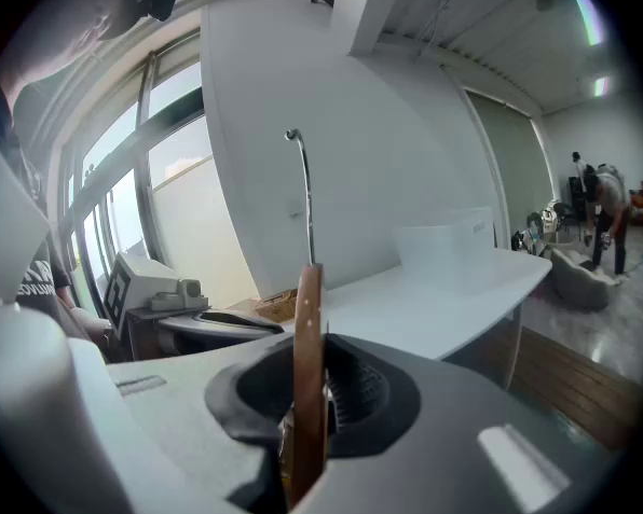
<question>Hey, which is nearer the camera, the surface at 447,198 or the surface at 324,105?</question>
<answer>The surface at 324,105.</answer>
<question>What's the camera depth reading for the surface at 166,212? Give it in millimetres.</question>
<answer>Approximately 1105 millimeters.</answer>
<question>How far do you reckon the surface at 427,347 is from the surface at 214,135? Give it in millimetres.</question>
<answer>Approximately 1437 millimeters.</answer>
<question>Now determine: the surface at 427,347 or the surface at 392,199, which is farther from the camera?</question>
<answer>The surface at 392,199.</answer>
